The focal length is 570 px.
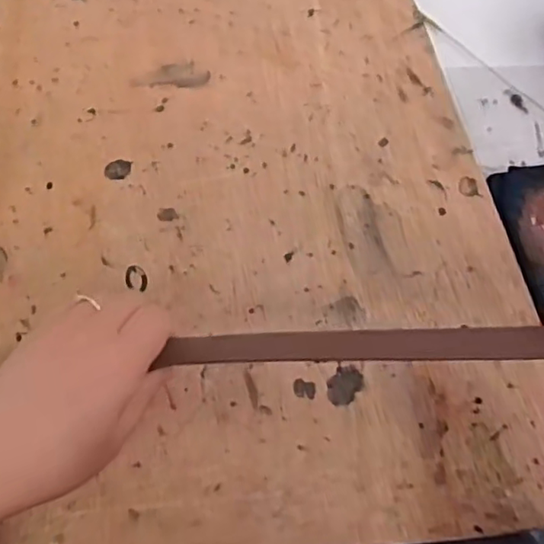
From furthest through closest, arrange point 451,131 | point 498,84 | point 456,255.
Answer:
point 498,84
point 451,131
point 456,255

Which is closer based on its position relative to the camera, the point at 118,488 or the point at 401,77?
the point at 118,488

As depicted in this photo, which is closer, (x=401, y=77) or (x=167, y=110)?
(x=167, y=110)

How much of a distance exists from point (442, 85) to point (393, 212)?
13.5cm

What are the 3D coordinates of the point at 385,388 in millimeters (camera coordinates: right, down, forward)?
(68, 69, 385)

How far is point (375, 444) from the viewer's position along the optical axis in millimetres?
372

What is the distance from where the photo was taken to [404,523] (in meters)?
0.360

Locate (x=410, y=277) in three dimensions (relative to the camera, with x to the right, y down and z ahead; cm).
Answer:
(9.2, 0.1, 41.5)

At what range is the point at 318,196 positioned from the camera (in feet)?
1.395

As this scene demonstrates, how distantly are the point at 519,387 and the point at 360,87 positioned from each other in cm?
24.5

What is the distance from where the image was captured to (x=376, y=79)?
47.6 cm

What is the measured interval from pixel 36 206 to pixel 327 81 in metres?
0.253

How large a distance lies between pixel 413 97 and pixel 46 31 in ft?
1.024

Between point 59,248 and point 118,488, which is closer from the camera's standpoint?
point 118,488

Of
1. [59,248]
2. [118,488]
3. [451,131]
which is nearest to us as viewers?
[118,488]

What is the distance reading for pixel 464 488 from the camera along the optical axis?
374 mm

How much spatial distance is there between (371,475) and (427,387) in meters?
0.066

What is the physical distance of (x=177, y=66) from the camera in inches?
17.72

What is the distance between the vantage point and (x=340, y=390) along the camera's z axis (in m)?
0.379

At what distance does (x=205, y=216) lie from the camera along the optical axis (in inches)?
15.90

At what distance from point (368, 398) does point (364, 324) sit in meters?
0.047

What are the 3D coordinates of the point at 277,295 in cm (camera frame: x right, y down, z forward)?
(0.2, 1.3, 39.3)

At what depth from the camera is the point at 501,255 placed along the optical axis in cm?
43.3
